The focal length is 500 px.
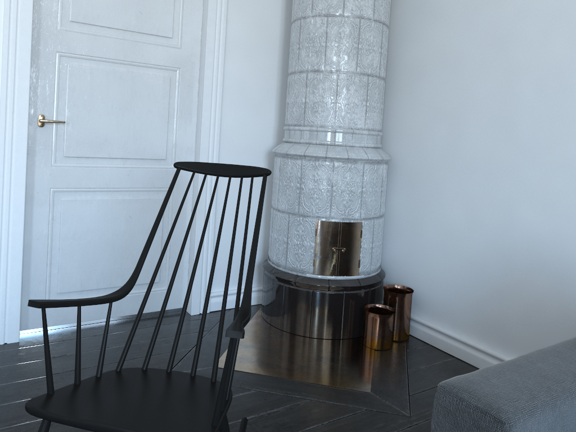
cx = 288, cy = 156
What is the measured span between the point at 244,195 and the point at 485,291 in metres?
1.51

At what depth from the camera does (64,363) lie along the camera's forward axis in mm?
2319

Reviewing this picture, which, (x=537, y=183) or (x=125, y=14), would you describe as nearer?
(x=537, y=183)

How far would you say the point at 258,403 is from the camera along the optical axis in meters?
2.08

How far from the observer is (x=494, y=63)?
2.54 meters

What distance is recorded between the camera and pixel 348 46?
279 cm

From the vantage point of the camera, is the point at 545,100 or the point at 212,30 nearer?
the point at 545,100

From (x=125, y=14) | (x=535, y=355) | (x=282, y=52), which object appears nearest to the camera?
(x=535, y=355)

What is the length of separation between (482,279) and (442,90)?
105cm

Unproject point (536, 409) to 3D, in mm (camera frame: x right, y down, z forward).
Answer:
(631, 639, 1255)

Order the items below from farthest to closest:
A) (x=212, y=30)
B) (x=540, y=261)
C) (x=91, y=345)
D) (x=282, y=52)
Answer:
(x=282, y=52), (x=212, y=30), (x=91, y=345), (x=540, y=261)

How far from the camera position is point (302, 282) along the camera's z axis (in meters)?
2.79

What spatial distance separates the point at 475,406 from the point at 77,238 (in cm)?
219

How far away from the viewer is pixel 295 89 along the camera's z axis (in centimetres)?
293

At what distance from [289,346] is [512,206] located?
53.4 inches

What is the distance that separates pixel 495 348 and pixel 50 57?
2.71 metres

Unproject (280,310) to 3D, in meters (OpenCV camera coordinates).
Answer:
(-0.04, 0.89, 2.87)

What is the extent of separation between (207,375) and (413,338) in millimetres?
1254

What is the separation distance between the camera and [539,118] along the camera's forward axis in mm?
2330

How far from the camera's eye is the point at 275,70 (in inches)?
128

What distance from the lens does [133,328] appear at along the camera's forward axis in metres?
1.66

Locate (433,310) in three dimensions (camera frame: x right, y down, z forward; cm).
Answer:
(83, 87, 282)

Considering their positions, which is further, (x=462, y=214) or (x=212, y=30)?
(x=212, y=30)
